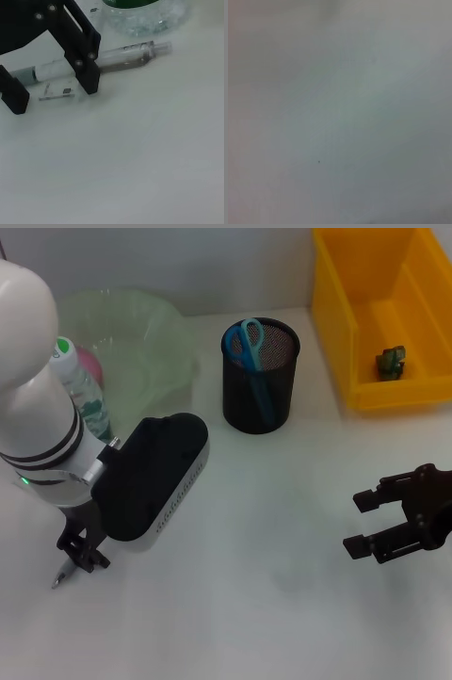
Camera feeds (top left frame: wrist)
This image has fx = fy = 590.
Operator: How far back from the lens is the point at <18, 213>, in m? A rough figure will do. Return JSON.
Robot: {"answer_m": 0.34}
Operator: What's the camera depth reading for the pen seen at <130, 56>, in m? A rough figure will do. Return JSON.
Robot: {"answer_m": 0.40}
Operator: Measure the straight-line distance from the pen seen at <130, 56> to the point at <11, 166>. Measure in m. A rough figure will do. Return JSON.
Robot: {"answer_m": 0.11}
